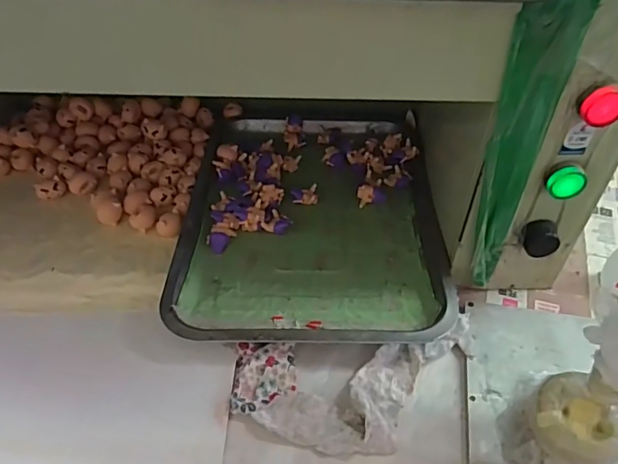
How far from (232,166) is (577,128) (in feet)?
1.184

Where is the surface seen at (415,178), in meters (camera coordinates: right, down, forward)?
(0.123, -0.062, 0.574)

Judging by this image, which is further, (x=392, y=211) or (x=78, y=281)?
(x=392, y=211)

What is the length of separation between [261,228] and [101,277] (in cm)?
16.4

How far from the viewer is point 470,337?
44.2cm

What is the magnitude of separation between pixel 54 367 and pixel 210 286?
0.151 metres

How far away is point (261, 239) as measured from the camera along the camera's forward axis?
0.515 m

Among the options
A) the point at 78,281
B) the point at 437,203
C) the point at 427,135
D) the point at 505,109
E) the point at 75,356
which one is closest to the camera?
the point at 505,109

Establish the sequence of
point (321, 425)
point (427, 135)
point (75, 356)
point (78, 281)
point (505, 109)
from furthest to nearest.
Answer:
point (427, 135)
point (78, 281)
point (75, 356)
point (321, 425)
point (505, 109)

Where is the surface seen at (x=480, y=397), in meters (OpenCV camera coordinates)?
(0.140, 0.135, 0.406)

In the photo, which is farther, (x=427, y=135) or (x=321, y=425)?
(x=427, y=135)

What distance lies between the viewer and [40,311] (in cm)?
46.8

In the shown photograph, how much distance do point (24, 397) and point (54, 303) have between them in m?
0.090

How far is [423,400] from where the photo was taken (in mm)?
413

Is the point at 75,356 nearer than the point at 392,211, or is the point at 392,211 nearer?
the point at 75,356

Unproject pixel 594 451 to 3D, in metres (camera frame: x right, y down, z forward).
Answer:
(0.192, 0.147, 0.333)

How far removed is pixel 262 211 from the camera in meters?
0.522

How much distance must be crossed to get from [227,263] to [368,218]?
0.527 ft

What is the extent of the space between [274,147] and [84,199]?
8.96 inches

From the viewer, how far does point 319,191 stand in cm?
57.3

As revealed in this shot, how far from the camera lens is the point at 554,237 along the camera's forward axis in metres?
0.422

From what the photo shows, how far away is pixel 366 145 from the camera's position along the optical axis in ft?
2.008

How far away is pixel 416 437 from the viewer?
1.284 ft
